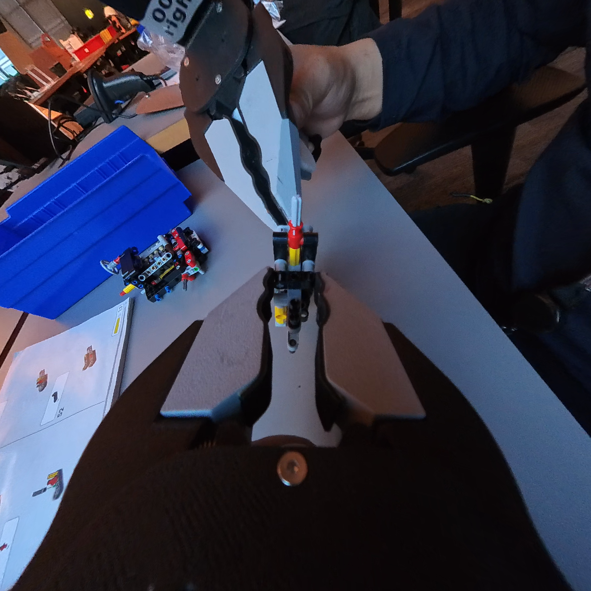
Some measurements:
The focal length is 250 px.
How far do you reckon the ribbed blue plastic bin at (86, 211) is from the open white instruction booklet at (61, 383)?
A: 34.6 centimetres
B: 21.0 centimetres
B

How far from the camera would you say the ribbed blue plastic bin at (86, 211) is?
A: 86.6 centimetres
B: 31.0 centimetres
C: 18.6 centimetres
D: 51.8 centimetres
B

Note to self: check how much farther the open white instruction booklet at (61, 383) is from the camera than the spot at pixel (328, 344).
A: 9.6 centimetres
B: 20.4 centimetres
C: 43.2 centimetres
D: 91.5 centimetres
B

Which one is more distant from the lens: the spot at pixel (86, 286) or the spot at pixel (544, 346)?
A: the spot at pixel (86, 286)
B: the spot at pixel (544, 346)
A

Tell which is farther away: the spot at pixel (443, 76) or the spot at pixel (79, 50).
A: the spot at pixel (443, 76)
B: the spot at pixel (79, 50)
B

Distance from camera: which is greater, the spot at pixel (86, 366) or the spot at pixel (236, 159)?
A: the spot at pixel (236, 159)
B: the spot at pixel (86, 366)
B

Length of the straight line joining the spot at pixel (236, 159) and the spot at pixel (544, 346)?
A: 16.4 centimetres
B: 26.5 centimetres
B

